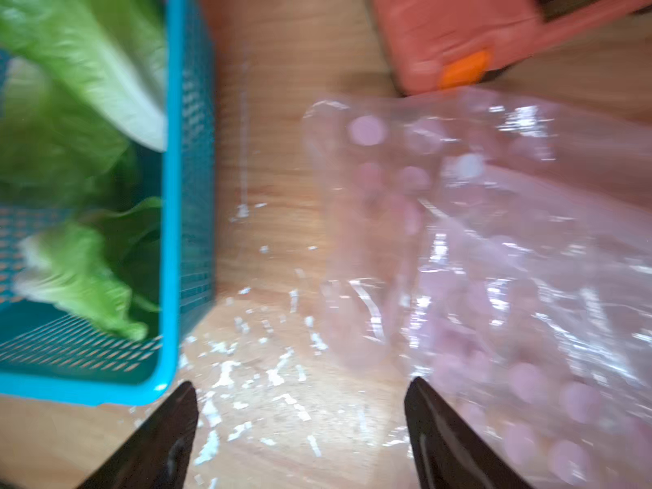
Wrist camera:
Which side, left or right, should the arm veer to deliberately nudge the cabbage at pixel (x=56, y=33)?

Left

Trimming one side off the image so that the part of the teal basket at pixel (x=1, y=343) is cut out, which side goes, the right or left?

Left

